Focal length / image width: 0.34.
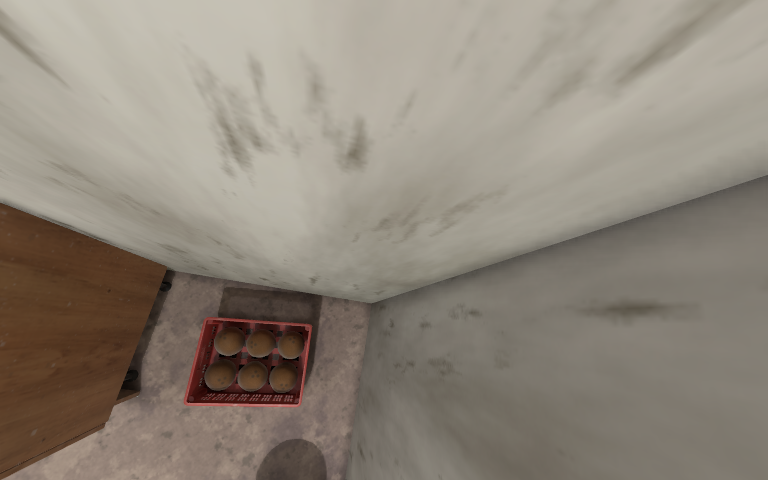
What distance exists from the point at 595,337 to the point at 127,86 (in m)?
0.42

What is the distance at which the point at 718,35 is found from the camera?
0.11m

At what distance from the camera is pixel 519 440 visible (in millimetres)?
329

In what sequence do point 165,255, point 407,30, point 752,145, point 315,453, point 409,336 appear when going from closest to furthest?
point 407,30, point 752,145, point 409,336, point 165,255, point 315,453

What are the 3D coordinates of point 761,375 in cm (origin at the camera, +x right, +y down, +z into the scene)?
(22.1, 7.9, 16.5)

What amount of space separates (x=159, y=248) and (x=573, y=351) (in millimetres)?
920

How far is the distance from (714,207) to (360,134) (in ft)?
0.84

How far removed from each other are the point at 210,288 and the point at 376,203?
4.075 ft

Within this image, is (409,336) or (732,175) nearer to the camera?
(732,175)

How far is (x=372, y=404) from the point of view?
995 mm

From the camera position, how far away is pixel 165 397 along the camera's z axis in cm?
110.8

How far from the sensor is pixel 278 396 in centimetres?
117.7

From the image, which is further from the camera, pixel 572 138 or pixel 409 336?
pixel 409 336

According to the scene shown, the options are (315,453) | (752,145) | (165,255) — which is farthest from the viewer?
(315,453)

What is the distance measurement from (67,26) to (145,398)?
1.41 m

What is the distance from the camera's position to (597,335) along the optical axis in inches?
10.42

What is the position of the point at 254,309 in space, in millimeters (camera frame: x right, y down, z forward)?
(-582, 312, 1267)

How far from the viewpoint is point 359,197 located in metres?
0.29

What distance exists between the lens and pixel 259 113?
0.628 ft

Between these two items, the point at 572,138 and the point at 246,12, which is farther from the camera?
the point at 572,138

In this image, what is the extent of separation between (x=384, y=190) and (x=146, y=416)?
141.6cm

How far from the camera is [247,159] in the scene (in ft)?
0.82

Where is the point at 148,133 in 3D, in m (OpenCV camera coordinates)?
(-0.195, -0.088, 0.233)
